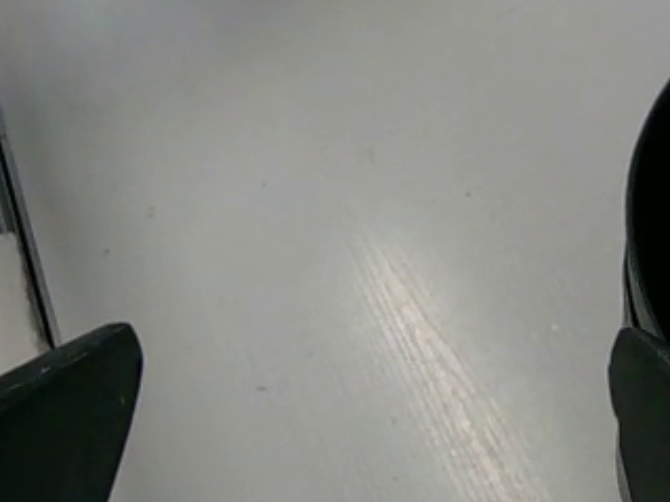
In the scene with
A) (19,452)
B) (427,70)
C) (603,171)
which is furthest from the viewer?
(427,70)

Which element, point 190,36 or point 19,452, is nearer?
point 19,452

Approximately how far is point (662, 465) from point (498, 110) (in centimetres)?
46.8

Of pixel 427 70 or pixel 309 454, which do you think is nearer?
pixel 309 454

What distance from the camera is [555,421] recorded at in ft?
1.47

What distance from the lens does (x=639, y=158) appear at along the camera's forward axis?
0.23 meters

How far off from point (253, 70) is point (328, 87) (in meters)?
0.07

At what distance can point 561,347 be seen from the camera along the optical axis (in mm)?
468

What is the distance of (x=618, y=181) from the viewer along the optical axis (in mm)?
511

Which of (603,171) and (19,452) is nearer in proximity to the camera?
(19,452)

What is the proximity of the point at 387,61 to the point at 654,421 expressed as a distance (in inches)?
20.28

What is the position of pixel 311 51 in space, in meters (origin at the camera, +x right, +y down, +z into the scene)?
(-0.017, -0.152, 0.631)

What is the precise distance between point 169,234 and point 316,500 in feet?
0.71

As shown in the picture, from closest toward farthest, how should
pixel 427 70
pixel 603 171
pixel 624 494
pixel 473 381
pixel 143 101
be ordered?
pixel 624 494 → pixel 473 381 → pixel 603 171 → pixel 427 70 → pixel 143 101

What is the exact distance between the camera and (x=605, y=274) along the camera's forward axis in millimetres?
483

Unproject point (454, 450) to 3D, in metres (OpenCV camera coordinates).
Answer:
(0.067, 0.111, 0.456)

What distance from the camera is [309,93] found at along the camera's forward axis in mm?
610

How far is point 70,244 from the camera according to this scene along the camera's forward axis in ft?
1.96

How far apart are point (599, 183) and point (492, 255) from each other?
8.4 cm

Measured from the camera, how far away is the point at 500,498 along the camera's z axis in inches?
17.18

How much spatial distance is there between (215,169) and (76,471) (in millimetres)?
481

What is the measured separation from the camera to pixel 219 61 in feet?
2.13

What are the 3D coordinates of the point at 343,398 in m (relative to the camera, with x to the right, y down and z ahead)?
(0.006, 0.086, 0.488)
